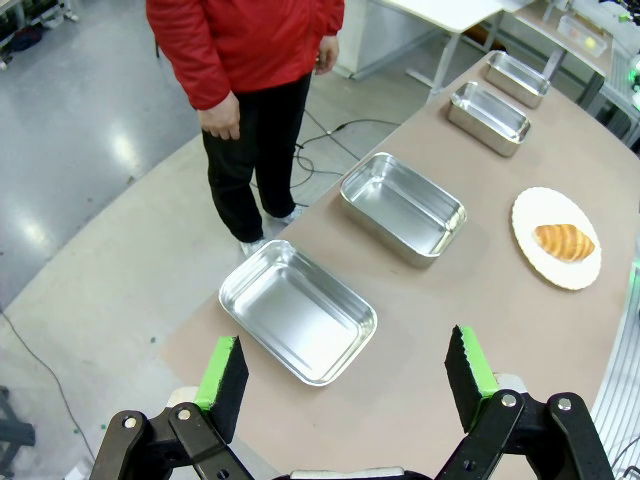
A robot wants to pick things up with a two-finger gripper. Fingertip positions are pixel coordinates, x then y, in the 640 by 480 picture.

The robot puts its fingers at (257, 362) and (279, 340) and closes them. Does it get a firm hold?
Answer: Yes

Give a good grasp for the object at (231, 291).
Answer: [[242, 349], [264, 327]]

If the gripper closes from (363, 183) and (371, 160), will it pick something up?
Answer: No

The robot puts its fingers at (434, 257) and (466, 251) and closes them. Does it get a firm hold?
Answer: No

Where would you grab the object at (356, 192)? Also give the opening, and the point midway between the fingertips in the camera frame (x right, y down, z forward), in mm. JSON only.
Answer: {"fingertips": [[333, 183], [362, 199]], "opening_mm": 53, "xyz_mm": [44, -87, 577]}

